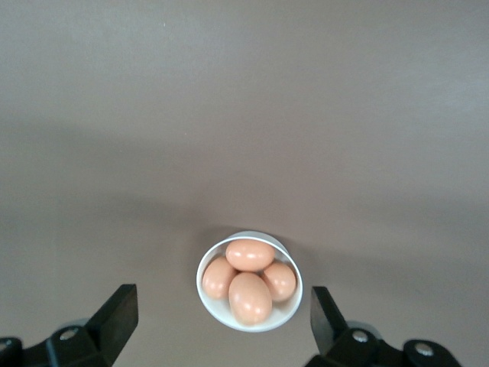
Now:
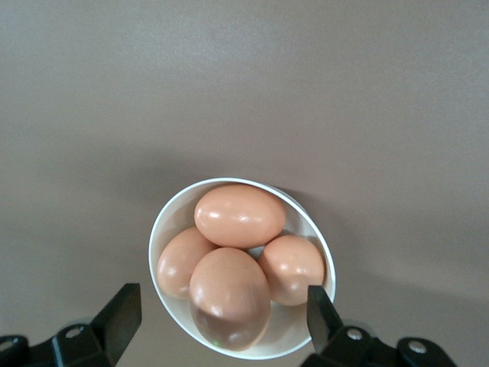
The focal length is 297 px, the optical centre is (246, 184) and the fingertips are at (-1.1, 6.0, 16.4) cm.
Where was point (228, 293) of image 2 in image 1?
[253, 297]
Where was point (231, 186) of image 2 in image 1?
[245, 239]
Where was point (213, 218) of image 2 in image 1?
[237, 256]
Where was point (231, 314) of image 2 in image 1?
[256, 308]
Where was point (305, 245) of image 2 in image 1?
[285, 268]
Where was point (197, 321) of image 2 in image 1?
[235, 312]
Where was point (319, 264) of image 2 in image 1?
[293, 278]
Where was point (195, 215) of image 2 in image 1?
[226, 253]
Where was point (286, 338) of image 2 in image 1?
[276, 318]
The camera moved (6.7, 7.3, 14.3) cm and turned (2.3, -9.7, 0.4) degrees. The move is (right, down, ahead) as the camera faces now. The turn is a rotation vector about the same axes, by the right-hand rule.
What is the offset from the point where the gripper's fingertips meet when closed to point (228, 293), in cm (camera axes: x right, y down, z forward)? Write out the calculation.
Same point in image 1: (253, 297)
Lens distortion: small
Corrected for the turn = (253, 297) rotated by (-2.3, 9.7, -0.4) degrees = (305, 313)
Parallax in x = 305 - 228 = 77 px
Pixels from centre = 305 - 246 = 59 px
Depth = (focal length * move right - pixels from centre * move ahead) / parallax = (297 * 6.7 - 59 * 14.3) / 77 = (1989.9 - 843.7) / 77 = 1146.2 / 77 = 14.9 cm
Right of the camera = (x - centre x) * depth / focal length = (228 - 246) * 14.9 / 297 = -0.9 cm
Down from the camera = (y - centre y) * depth / focal length = (293 - 184) * 14.9 / 297 = 5.5 cm
Offset = (right, down, depth) - fingertips = (-0.9, 5.5, 14.9) - (-1.1, 6.0, 16.4) = (0.2, -0.5, -1.5) cm
Between the fingers? yes
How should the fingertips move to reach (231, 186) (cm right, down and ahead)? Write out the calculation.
Same point in image 1: (245, 239)
Lens distortion: small
Corrected for the turn = (245, 239) rotated by (-2.3, 9.7, -0.4) degrees = (296, 252)
Parallax in y = 252 - 186 = 66 px
Pixels from centre = 252 - 184 = 68 px
Depth = (focal length * move down - pixels from centre * move ahead) / parallax = (297 * 7.3 - 68 * 14.3) / 66 = (2168.1 - 972.4) / 66 = 1195.7 / 66 = 18.1 cm
Right of the camera = (x - centre x) * depth / focal length = (231 - 246) * 18.1 / 297 = -0.9 cm
Down from the camera = (y - centre y) * depth / focal length = (186 - 184) * 18.1 / 297 = 0.1 cm
Offset = (right, down, depth) - fingertips = (-0.9, 0.1, 18.1) - (-1.1, 6.0, 16.4) = (0.2, -5.9, 1.7) cm
Between the fingers? no
